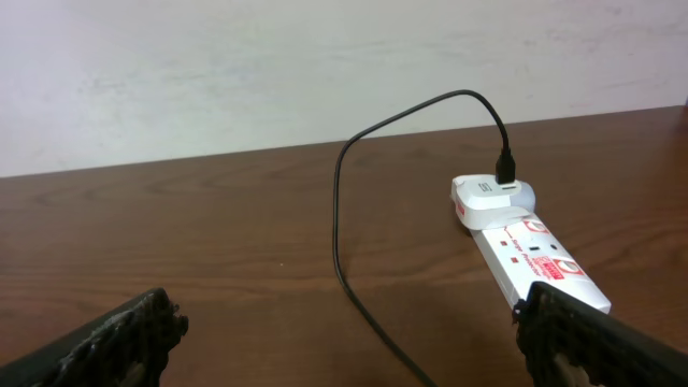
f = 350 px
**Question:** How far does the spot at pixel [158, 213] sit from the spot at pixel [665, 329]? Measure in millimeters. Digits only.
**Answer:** 548

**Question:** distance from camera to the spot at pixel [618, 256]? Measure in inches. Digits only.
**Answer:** 12.5

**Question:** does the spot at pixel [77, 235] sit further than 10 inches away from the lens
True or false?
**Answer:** True.

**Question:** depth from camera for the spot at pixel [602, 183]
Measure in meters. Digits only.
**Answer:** 0.416

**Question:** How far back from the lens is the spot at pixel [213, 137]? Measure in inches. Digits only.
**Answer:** 24.2

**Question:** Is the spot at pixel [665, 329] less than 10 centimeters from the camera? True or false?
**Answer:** False.

